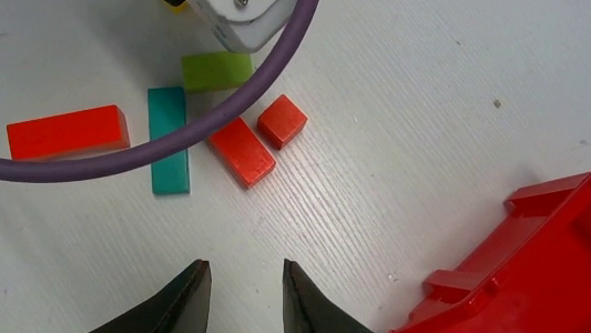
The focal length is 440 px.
Q1. Is it untrue that the small red cube at x=282, y=121 is not left of the teal bar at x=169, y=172?
A1. no

Q2. To have a horizontal scan of the image reach the small red cube at x=282, y=121 only after the red block at x=92, y=130, should it begin at the right or left edge?
A2. left

Q3. Compared with the right side of the image, does the left side show more or less of the red plastic bin at x=538, y=283?
A3. less

Q4. When the gripper slides sideways to push the teal bar, which side of the gripper trails, left or right, from the camera's view?
A4. right

Q5. Suppose the picture is rotated 270 degrees counterclockwise. Is the red block at x=92, y=130 then in the top or bottom half?
A5. top

Q6. Would shoving the red plastic bin at x=538, y=283 leftward bring it closer to the middle of the picture?
A6. yes

